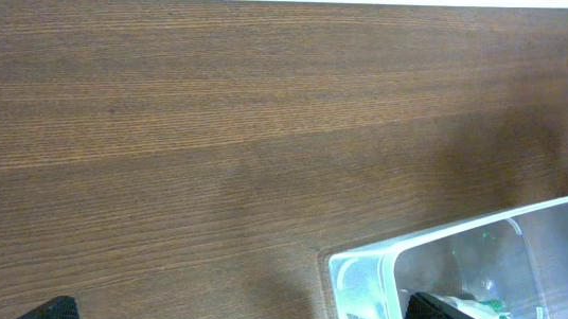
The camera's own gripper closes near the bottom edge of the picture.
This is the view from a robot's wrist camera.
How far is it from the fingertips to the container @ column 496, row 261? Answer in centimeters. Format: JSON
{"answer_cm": 44.4}

